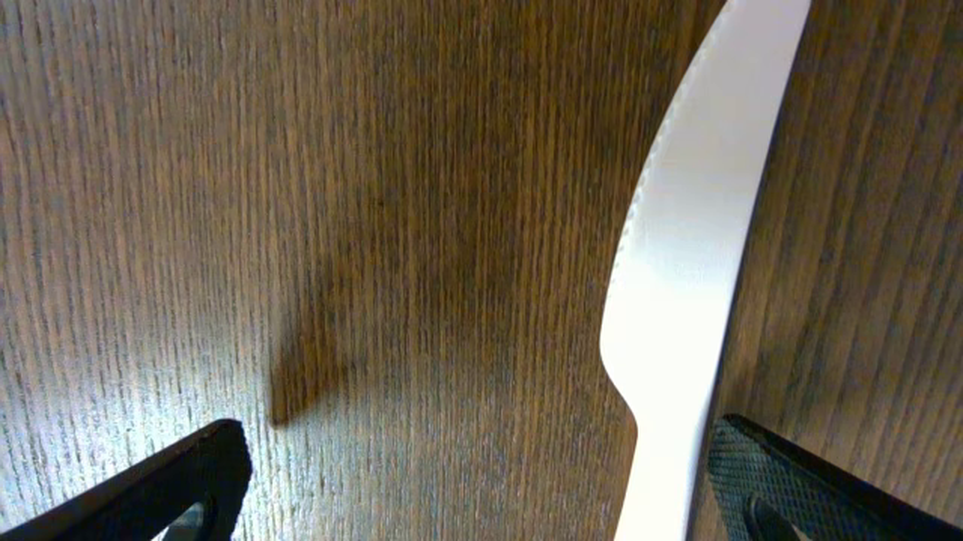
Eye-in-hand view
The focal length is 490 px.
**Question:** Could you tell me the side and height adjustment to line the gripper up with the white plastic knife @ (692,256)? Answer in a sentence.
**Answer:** You point straight at the white plastic knife @ (692,256) after moving 0.041 meters right and 0.034 meters up.

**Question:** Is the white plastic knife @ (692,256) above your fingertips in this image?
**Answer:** Yes.

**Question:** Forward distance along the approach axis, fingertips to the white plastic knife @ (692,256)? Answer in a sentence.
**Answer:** Along where the gripper points, the separation between its tips and the white plastic knife @ (692,256) is 0.013 meters.

